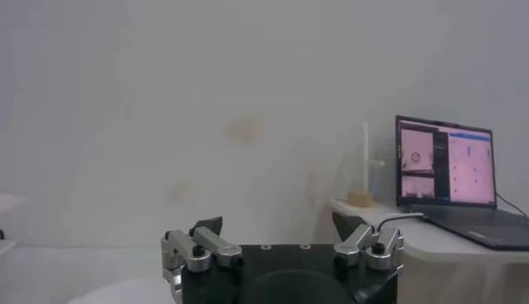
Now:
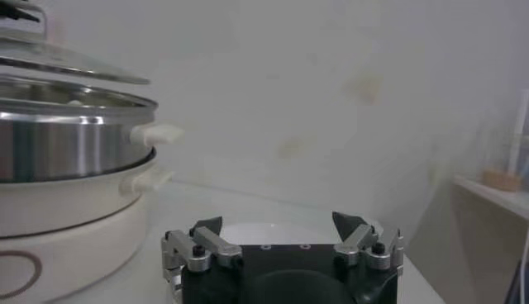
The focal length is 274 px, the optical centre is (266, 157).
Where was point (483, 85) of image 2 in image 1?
[337, 121]
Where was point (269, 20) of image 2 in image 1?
[142, 73]
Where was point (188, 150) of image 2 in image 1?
[64, 210]
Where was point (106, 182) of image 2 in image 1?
out of view
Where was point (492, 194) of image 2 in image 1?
[351, 212]
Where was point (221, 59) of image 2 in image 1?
[94, 112]
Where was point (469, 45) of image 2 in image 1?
[321, 89]
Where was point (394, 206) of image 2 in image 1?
[284, 234]
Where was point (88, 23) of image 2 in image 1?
out of view
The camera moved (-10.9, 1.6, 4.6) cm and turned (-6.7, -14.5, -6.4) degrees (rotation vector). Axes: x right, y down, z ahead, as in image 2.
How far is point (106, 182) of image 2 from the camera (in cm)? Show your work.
Same point in image 1: out of view, so can't triangulate
Estimated depth: about 30.2 cm
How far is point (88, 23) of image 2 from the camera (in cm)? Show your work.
Same point in image 1: out of view, so can't triangulate
Estimated depth: about 64.2 cm
